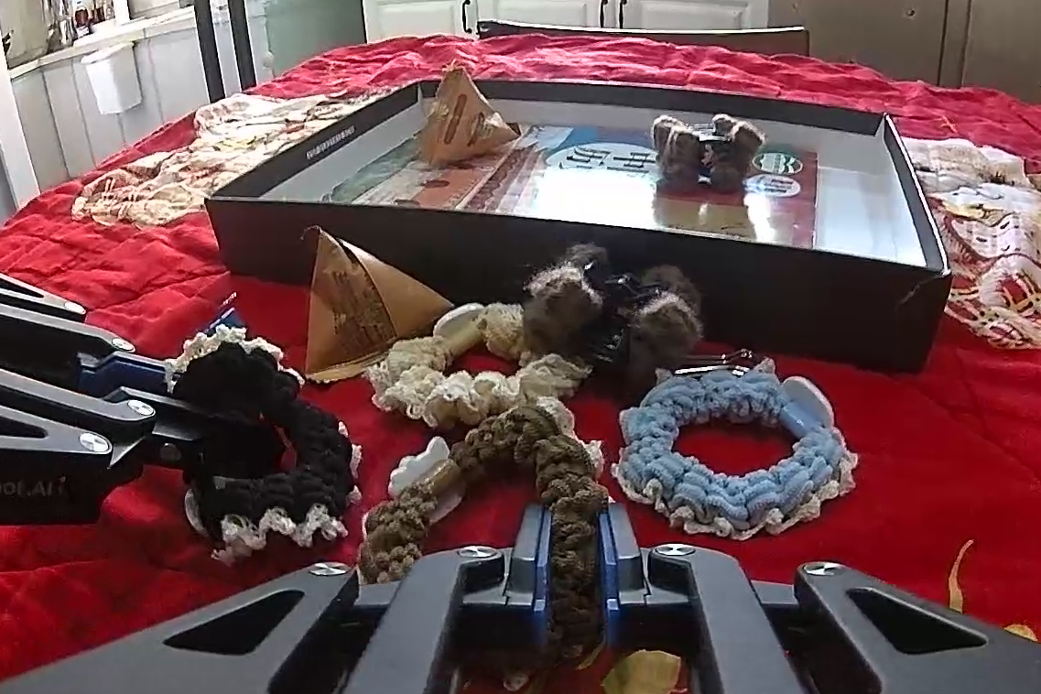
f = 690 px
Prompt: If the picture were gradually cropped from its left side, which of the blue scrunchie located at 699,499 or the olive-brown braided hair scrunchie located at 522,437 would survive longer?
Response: the blue scrunchie

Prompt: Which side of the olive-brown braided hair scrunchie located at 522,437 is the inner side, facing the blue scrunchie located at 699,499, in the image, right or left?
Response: right

